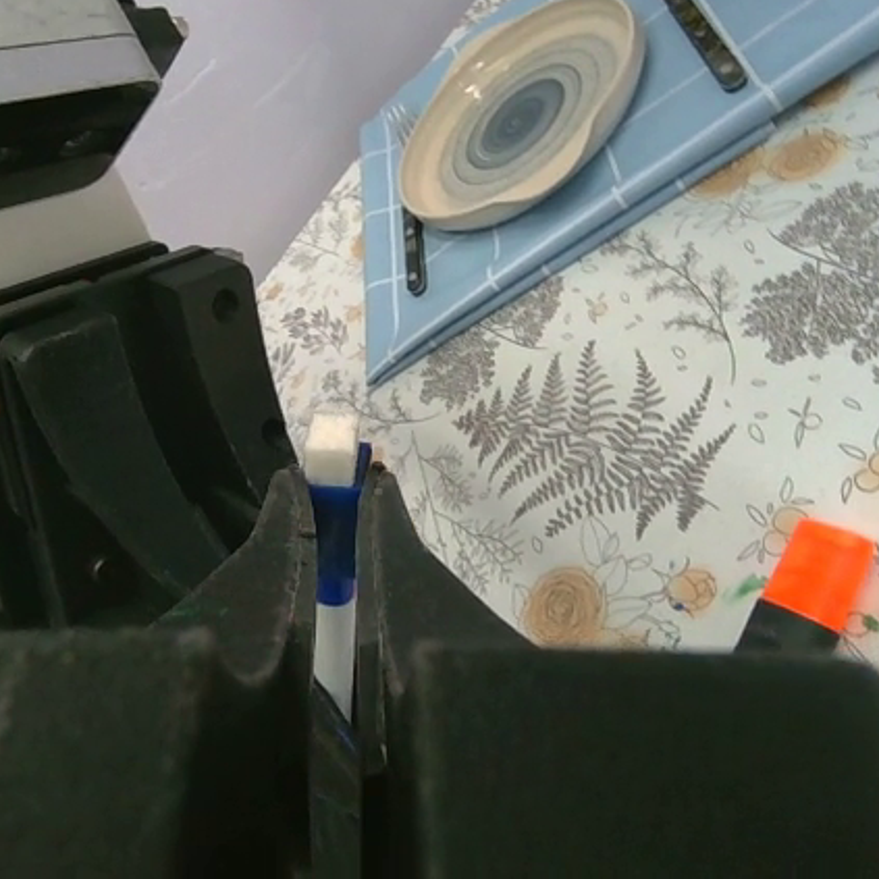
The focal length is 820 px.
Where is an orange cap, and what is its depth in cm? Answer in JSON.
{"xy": [817, 578], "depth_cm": 26.5}
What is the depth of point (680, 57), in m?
0.47
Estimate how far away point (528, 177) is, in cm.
49.9
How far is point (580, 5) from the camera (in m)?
0.55
